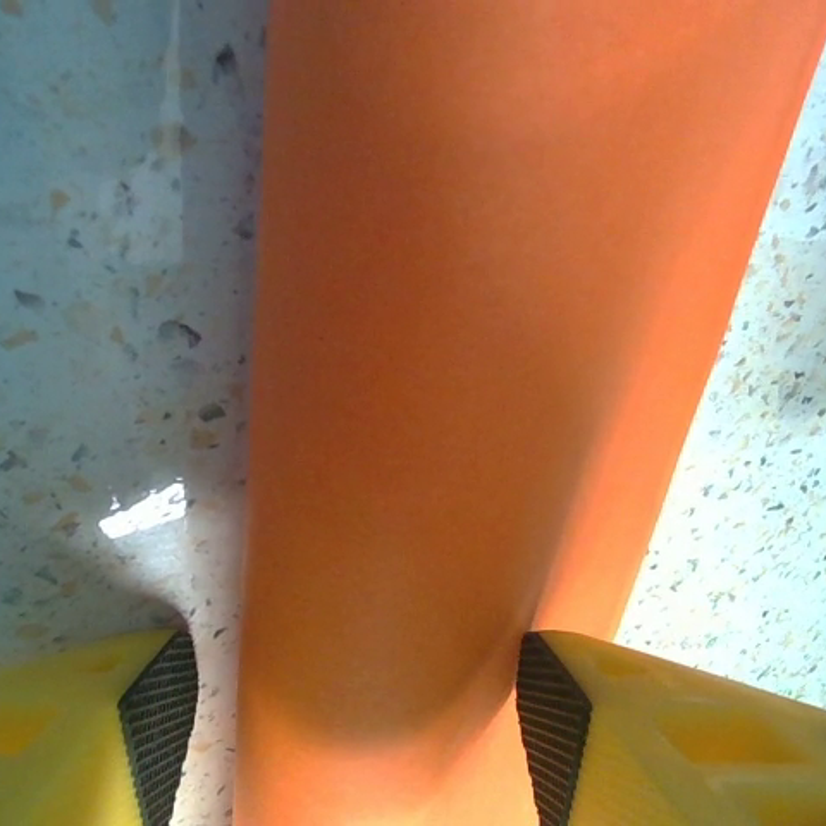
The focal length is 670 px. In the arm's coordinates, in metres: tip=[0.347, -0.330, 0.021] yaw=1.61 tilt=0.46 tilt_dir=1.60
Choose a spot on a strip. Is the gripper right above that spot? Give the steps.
Strip: pixel (484, 345)
Going straight down, the gripper lands at: (354, 658)
Gap right in the picture ≈ 0.016 m
Gap up in the picture ≈ 0.044 m
Picture right, in the arm's axes = (cos(yaw), sin(yaw)) = (cos(1.61), sin(1.61)) = (-0.039, 0.999)
Picture up, in the arm's axes = (-sin(yaw), cos(yaw)) = (-0.999, -0.039)
Move = gap right · picture right + gap up · picture up = 0.016 · (-0.039, 0.999) + 0.044 · (-0.999, -0.039) = (-0.045, 0.014) m
Goal = tip + move = (0.347, -0.330) + (-0.045, 0.014) = (0.302, -0.316) m
Distance to move = √((-0.045)² + 0.014²) = 0.047 m
Lined up (within 0.02 m)? 0.047 ≥ 0.02, so no
